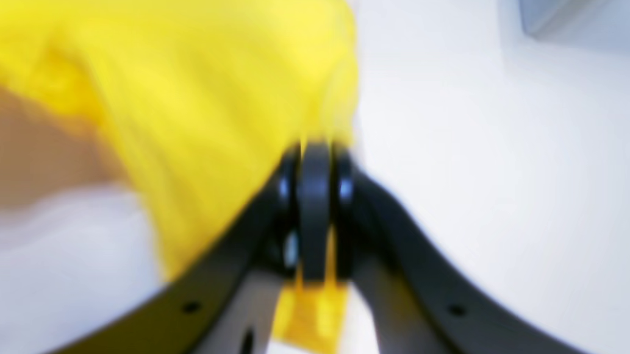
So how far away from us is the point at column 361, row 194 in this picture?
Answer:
Seen from the camera, the point at column 361, row 194 lies at a depth of 91 mm.
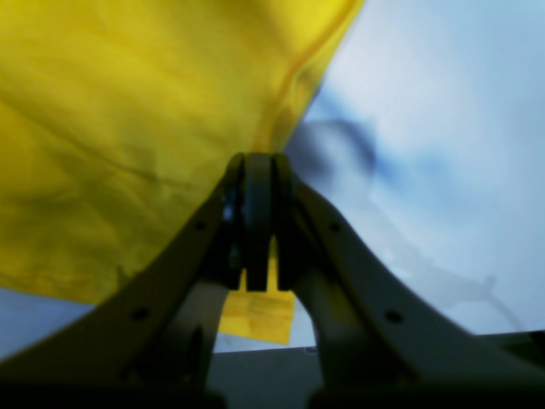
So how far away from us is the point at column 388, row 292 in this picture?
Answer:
Seen from the camera, the point at column 388, row 292 lies at a depth of 64 mm.
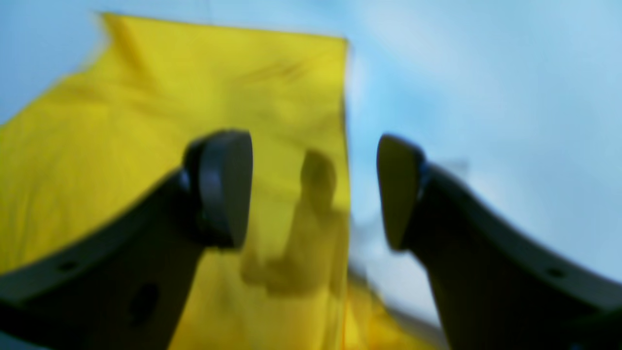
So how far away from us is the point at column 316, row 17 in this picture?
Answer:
Seen from the camera, the point at column 316, row 17 lies at a depth of 181 mm.
